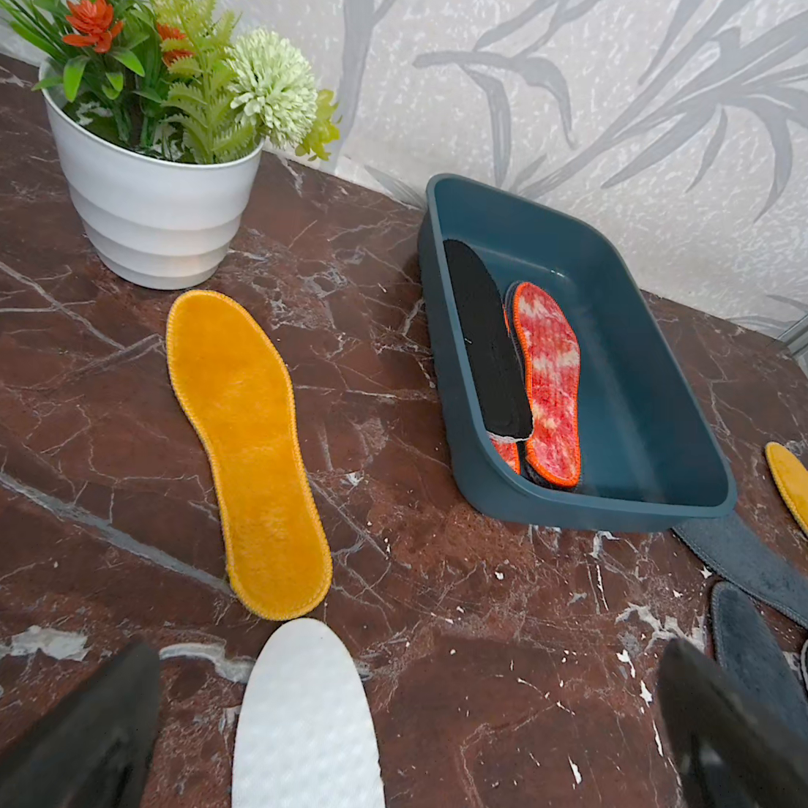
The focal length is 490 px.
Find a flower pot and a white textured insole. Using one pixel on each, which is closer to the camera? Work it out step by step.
Flower pot: pixel (161, 213), depth: about 31.0 cm
White textured insole: pixel (307, 783), depth: about 23.9 cm
Compare the depths: 23.9 < 31.0
Closer to the camera: white textured insole
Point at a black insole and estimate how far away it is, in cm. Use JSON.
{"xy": [492, 356], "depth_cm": 43.8}
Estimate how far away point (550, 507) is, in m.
0.331
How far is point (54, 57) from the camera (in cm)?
27.9
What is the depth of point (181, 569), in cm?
27.5
